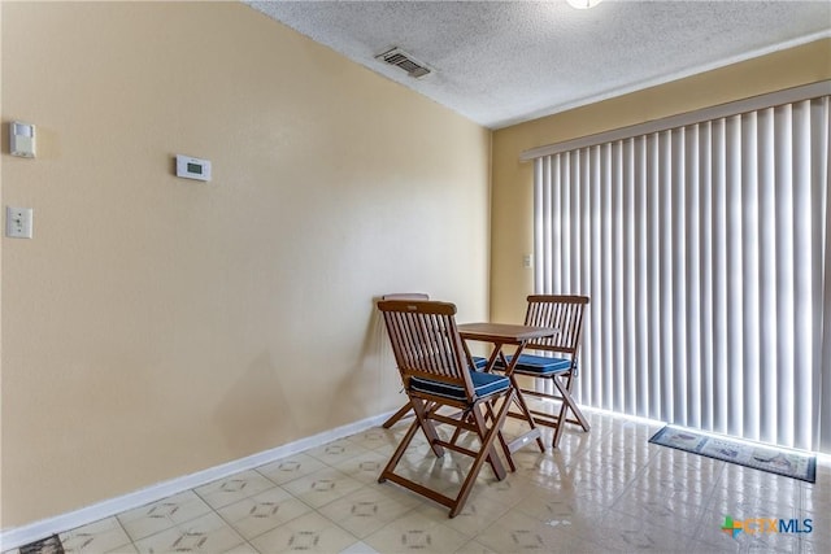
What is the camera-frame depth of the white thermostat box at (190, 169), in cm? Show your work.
Edges: (174, 165), (211, 172)
Actual span across the line of sight ≈ 18.5 cm
Span in the image = √((211 − 174)² + (172 − 165)²) = 38 px
Focal length ≈ 420 px
Depth = focal length × actual span ÷ span in the image = 420 × 18.5 ÷ 38 = 204.5 cm
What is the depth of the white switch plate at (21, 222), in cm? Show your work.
Edges: (19, 207), (19, 238)
Actual span across the line of sight ≈ 12.3 cm
Span in the image = 238 − 207 = 31 px
Depth = focal length × actual span ÷ span in the image = 420 × 12.3 ÷ 31 = 166.6 cm
